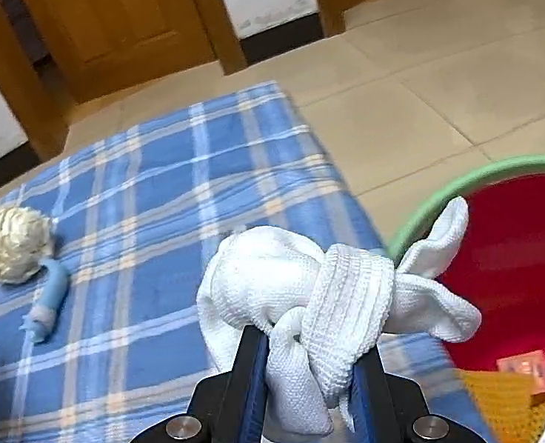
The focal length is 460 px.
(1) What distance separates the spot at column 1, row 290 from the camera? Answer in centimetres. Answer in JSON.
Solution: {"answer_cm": 34.5}
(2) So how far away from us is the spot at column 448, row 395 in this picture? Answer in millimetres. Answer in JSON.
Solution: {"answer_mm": 184}
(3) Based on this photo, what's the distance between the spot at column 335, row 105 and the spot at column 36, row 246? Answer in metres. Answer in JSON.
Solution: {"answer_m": 1.232}
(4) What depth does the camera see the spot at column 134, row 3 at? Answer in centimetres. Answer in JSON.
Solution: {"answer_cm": 179.3}
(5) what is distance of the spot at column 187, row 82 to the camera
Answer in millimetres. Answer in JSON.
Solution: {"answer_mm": 1907}
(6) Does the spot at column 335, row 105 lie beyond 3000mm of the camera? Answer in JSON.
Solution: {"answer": false}
